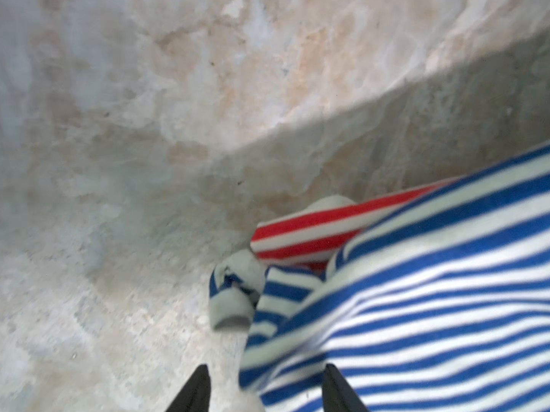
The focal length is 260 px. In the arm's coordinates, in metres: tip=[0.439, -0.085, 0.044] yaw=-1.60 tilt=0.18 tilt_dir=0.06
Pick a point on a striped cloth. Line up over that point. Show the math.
Striped cloth: at (470, 310)
Going straight down, the gripper lands at: (264, 378)
Gap right in the image ≈ 0.078 m
Gap up in the image ≈ 0.020 m
Image right, in the arm's axes = (cos(yaw), sin(yaw)) = (cos(-1.60), sin(-1.60)) = (-0.029, -1.000)
Image up, in the arm's axes = (-sin(yaw), cos(yaw)) = (1.000, -0.029)
Move = gap right × image right + gap up × image up = 0.078 × (-0.029, -1.000) + 0.020 × (1.000, -0.029) = (0.018, -0.079) m
New position = tip + move = (0.439, -0.085) + (0.018, -0.079) = (0.457, -0.164) m
Length of the move = √(0.018² + (-0.079)²) = 0.081 m
Lined up before moving (within 0.02 m)? 0.081 ≥ 0.02, so no
